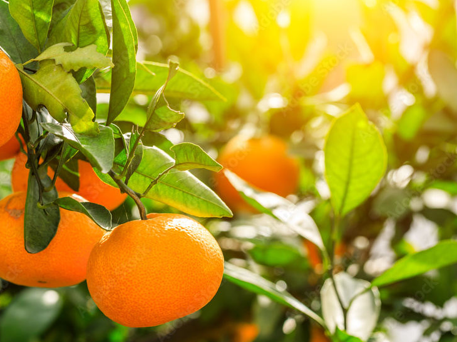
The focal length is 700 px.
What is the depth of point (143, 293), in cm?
30.9
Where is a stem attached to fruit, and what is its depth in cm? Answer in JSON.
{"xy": [130, 194], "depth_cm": 31.6}
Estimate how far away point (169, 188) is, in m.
0.332
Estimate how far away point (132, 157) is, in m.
0.314
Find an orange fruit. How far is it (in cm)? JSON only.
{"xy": [154, 270], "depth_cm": 30.9}
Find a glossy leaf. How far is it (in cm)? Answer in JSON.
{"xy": [158, 79], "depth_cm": 40.6}
